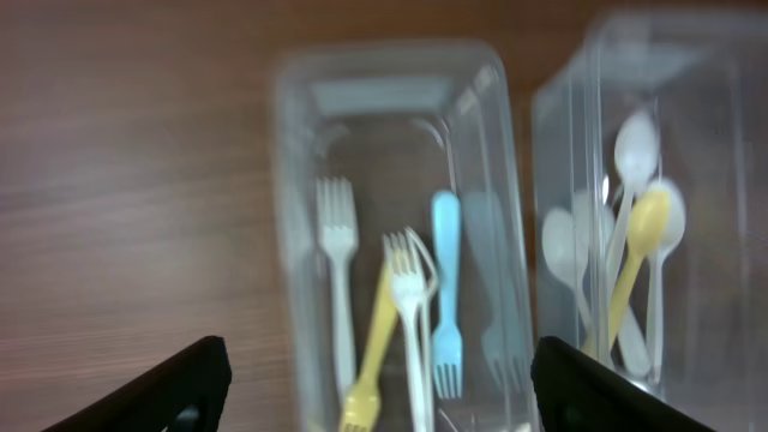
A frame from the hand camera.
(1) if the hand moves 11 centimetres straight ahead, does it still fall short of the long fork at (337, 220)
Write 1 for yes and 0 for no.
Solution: 1
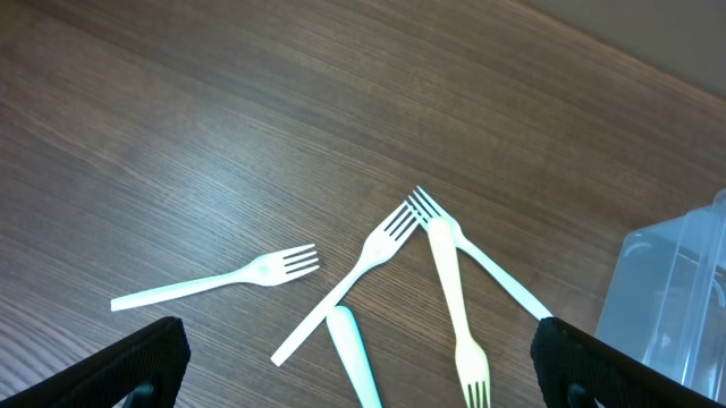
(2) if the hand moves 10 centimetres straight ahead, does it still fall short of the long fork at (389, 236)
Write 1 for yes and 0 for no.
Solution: 1
